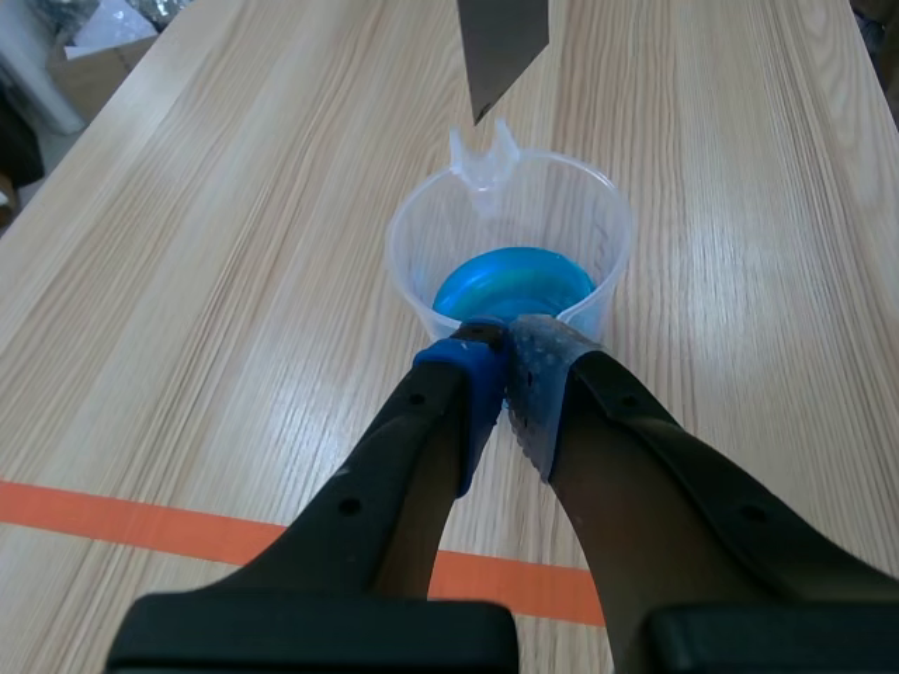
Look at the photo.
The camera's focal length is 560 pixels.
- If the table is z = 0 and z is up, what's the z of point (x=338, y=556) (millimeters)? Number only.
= 177
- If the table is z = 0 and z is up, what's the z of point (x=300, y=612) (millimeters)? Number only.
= 191
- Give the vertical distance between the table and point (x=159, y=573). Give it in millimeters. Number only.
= 0
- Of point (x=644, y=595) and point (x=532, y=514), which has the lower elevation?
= point (x=532, y=514)
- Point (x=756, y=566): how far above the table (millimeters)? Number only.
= 173
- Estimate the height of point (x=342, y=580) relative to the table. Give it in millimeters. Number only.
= 178
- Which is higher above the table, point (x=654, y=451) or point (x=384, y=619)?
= point (x=384, y=619)
